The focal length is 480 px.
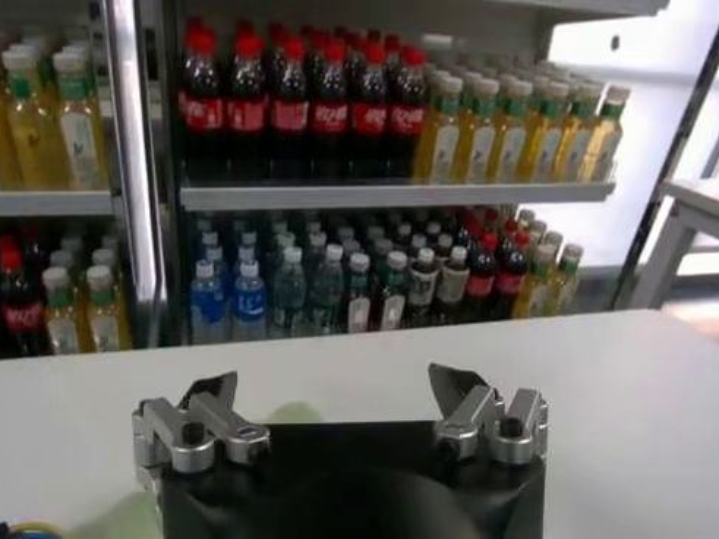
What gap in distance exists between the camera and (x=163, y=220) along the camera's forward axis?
2.415 feet

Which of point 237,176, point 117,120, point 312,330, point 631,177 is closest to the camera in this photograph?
point 117,120

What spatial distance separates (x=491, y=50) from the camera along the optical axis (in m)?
1.255

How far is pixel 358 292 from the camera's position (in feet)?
3.226

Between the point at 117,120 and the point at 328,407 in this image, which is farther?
the point at 117,120

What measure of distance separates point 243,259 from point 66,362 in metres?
0.642

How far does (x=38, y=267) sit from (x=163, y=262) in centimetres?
27.7

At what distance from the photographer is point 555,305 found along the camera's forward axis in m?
1.126

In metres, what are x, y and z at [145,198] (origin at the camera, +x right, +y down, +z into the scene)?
(-0.310, -0.103, 0.672)

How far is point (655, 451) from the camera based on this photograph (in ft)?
0.989

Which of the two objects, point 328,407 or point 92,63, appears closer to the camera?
point 328,407

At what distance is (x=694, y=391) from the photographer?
35.9 cm

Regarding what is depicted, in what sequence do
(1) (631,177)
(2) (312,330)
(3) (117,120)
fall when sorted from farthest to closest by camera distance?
(1) (631,177), (2) (312,330), (3) (117,120)

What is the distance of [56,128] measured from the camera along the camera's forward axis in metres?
0.715

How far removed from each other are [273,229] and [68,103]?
0.445 metres

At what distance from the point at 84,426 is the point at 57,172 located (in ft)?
2.092

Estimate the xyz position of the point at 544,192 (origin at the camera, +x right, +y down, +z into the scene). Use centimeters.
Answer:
(37.6, -15.8, 101.3)

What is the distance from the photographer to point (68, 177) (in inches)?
29.47

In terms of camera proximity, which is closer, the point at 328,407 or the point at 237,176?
the point at 328,407

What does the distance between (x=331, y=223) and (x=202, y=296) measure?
0.361 m

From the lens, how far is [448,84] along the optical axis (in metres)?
0.878

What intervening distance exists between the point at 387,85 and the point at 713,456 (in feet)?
2.385

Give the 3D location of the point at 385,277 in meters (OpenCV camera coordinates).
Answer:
(0.052, 0.017, 0.999)
